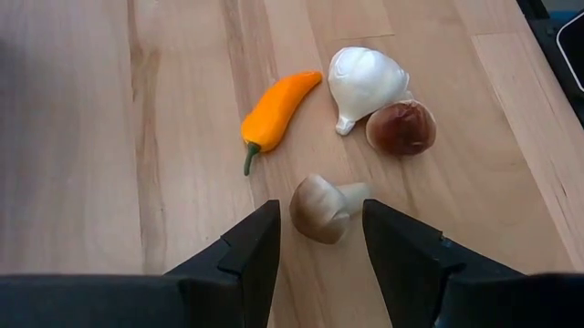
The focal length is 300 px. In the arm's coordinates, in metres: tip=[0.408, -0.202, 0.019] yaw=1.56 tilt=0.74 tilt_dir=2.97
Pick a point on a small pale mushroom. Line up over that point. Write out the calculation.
Small pale mushroom: at (325, 204)
Going straight down, the gripper lands at: (321, 218)
Error right in the picture ≈ 0.000 m
Error up in the picture ≈ 0.005 m
Picture right, in the arm's axes = (cos(yaw), sin(yaw)) = (cos(1.56), sin(1.56)) = (0.011, 1.000)
Picture up, in the arm's axes = (-sin(yaw), cos(yaw)) = (-1.000, 0.011)
Move = error right × picture right + error up × picture up = 0.000 × (0.011, 1.000) + 0.005 × (-1.000, 0.011) = (-0.005, 0.000) m
New position = tip + move = (0.408, -0.202) + (-0.005, 0.000) = (0.403, -0.202) m
Distance to move = √((-0.005)² + 0.000²) = 0.005 m
Lined up to begin with (within 0.02 m)? 0.005 < 0.02, so yes
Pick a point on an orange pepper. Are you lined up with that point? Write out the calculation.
Orange pepper: at (265, 124)
Going straight down, the gripper lands at: (321, 218)
Error right in the picture ≈ -0.022 m
Error up in the picture ≈ 0.042 m
Picture right, in the arm's axes = (cos(yaw), sin(yaw)) = (cos(1.56), sin(1.56)) = (0.011, 1.000)
Picture up, in the arm's axes = (-sin(yaw), cos(yaw)) = (-1.000, 0.011)
Move = error right × picture right + error up × picture up = -0.022 × (0.011, 1.000) + 0.042 × (-1.000, 0.011) = (-0.042, -0.022) m
New position = tip + move = (0.408, -0.202) + (-0.042, -0.022) = (0.366, -0.224) m
Distance to move = √((-0.042)² + (-0.022)²) = 0.047 m
Lined up (within 0.02 m)? 0.047 ≥ 0.02, so no
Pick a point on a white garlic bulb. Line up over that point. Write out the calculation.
White garlic bulb: at (368, 77)
Going straight down, the gripper lands at: (321, 218)
Error right in the picture ≈ 0.017 m
Error up in the picture ≈ 0.055 m
Picture right, in the arm's axes = (cos(yaw), sin(yaw)) = (cos(1.56), sin(1.56)) = (0.011, 1.000)
Picture up, in the arm's axes = (-sin(yaw), cos(yaw)) = (-1.000, 0.011)
Move = error right × picture right + error up × picture up = 0.017 × (0.011, 1.000) + 0.055 × (-1.000, 0.011) = (-0.055, 0.018) m
New position = tip + move = (0.408, -0.202) + (-0.055, 0.018) = (0.353, -0.184) m
Distance to move = √((-0.055)² + 0.018²) = 0.058 m
Lined up to begin with (within 0.02 m)? 0.058 ≥ 0.02, so no
